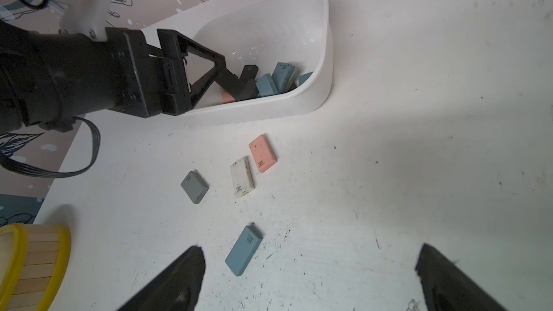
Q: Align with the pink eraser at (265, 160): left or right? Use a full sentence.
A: To bring the tool in line with the pink eraser at (265, 160), nudge it left.
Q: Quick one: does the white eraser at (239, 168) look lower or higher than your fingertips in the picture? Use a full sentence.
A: The white eraser at (239, 168) is higher in the picture.
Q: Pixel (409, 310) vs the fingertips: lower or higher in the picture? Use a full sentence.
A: In the picture, pixel (409, 310) appears lower than the fingertips.
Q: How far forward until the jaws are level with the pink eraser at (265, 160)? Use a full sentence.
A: The approach-axis offset between the TCP and the pink eraser at (265, 160) is 180 mm.
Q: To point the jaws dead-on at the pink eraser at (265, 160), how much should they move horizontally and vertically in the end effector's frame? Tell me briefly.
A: Move the gripper 59 mm left and 73 mm down.
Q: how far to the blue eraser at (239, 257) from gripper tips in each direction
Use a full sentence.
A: Reaching the blue eraser at (239, 257) means the fingers travel 82 mm left, 147 mm down and 104 mm forward.
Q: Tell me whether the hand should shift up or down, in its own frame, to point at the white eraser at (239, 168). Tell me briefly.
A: Go down.
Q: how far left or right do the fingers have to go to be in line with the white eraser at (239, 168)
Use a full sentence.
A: The horizontal offset in the image from the tool tip to the white eraser at (239, 168) is 98 mm left.
